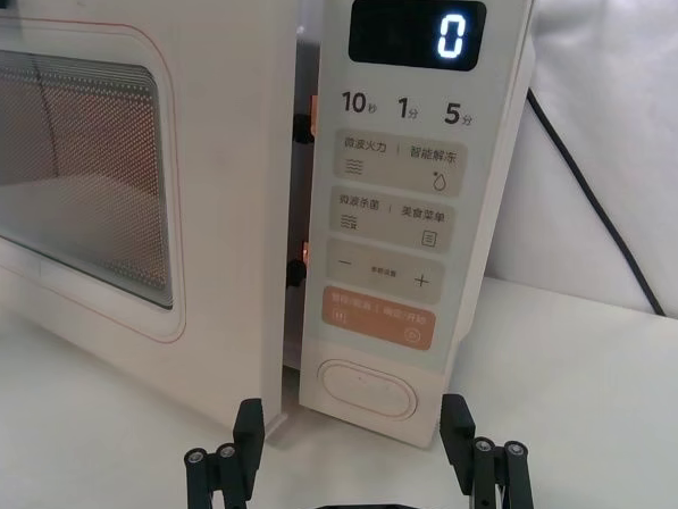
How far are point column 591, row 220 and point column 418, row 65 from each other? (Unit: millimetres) Best guess: 356 mm.
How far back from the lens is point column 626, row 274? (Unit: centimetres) The depth is 45.8 cm.
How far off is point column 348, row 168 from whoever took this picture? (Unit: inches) It's 8.2 in away.
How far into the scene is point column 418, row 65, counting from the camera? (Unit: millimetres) Depth: 182 mm.
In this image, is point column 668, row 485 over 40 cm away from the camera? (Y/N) N
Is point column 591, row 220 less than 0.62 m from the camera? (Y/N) Y
